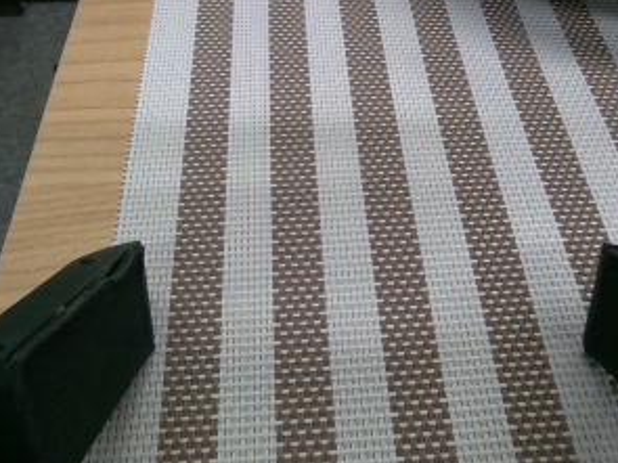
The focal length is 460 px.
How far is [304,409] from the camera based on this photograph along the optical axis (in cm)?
8.9

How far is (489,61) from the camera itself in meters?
0.131

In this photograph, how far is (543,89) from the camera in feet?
0.413

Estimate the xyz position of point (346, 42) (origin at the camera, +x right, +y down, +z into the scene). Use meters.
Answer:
(0.011, -0.057, 0.137)

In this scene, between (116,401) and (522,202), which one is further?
(522,202)

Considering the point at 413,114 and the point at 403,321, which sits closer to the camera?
the point at 403,321

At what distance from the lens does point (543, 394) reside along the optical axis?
0.290ft

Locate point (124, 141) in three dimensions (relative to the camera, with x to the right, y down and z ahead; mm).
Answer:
(-49, -24, 123)

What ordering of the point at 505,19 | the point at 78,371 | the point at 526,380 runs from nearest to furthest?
the point at 78,371 → the point at 526,380 → the point at 505,19

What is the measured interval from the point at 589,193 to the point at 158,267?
10.6 centimetres

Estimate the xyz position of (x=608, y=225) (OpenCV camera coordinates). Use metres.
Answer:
(0.072, -0.002, 0.105)

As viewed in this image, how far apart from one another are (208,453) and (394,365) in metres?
0.040

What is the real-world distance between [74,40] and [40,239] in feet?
0.227

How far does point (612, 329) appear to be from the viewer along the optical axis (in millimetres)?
76

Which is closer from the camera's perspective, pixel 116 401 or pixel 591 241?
pixel 116 401

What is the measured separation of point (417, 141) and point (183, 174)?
2.41 inches

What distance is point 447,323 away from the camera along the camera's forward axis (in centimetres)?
9.6

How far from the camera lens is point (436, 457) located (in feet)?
0.276

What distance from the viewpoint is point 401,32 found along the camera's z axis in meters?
0.138

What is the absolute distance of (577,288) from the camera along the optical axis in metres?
0.098

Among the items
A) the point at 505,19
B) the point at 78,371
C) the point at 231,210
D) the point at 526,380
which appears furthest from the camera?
the point at 505,19

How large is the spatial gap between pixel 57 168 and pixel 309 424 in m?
0.090
